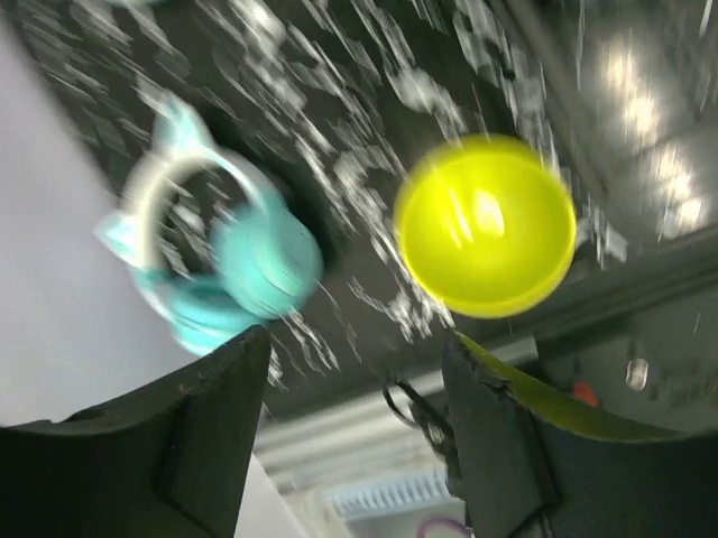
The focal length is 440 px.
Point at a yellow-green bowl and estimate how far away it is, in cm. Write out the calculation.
Location: (485, 219)
Edges: (422, 160), (548, 294)
Apparent size = sqrt((548 - 422)**2 + (294 - 160)**2) = 184 px
True size ~ 13.5 cm
Depth = focal length * true size / apparent size = 440 * 13.5 / 184 = 32.3 cm
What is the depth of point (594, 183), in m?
0.301
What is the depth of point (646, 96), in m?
0.274
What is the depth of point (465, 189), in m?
0.301
